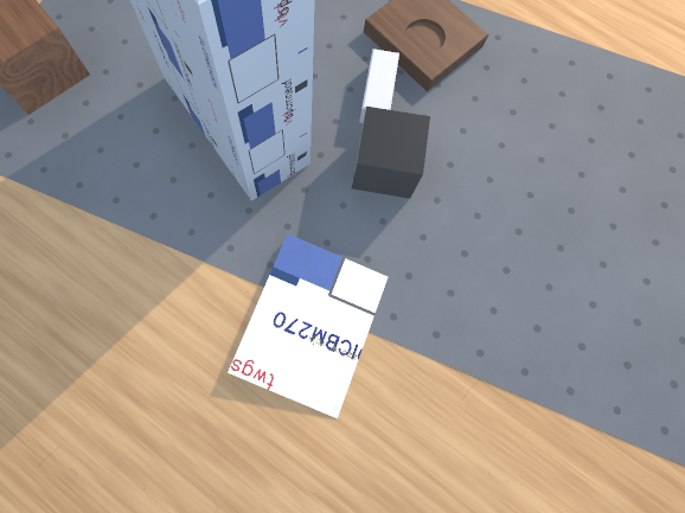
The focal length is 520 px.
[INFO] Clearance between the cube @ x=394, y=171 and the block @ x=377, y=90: 0.009 m
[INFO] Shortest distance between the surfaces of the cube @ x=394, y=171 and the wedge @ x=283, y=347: 0.044 m
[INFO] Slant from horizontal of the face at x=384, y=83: 0 degrees
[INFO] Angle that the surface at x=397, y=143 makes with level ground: 0 degrees
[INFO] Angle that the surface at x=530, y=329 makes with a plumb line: 90 degrees
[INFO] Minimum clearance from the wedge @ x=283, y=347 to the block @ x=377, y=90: 0.088 m
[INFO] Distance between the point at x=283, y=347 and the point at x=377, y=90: 0.164 m
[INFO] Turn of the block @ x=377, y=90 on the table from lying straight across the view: 80 degrees
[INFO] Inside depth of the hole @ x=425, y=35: 0.003 m
